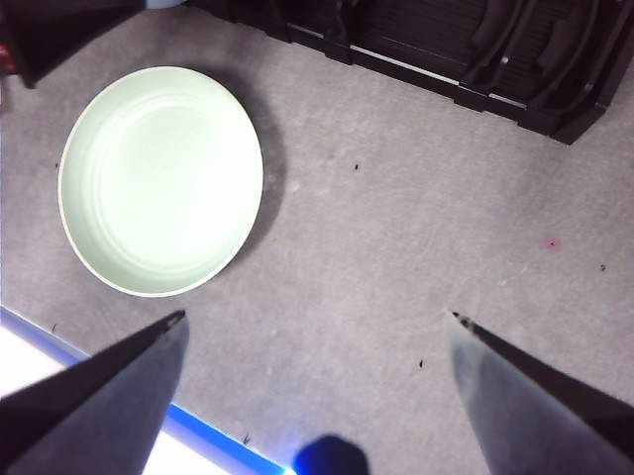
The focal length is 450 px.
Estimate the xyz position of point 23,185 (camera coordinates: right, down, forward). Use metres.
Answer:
(-0.306, -0.051, 0.455)

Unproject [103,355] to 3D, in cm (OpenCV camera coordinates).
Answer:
(-4.7, 2.6, 9.6)

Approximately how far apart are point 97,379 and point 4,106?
1.659ft

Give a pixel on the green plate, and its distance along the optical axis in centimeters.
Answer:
(159, 178), 41.6 centimeters

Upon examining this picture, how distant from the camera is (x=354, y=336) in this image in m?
0.364

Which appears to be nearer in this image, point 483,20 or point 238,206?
point 483,20

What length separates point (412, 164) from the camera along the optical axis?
0.359 m

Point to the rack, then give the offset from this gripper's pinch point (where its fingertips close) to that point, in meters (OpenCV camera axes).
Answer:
[466,50], offset (0.109, -0.169, 0.212)

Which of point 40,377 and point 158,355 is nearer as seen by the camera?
point 158,355

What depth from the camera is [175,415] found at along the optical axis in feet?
1.309

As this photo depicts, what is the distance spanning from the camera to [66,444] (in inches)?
2.96

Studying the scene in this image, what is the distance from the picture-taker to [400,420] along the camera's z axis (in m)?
0.351

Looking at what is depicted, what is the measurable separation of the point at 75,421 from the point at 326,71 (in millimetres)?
352

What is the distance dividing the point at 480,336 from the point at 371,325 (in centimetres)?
25.2

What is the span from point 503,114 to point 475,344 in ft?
0.899

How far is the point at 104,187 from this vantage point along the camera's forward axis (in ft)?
1.414

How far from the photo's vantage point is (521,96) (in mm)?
327

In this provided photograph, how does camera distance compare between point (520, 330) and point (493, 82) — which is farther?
point (520, 330)

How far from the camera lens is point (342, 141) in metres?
0.375
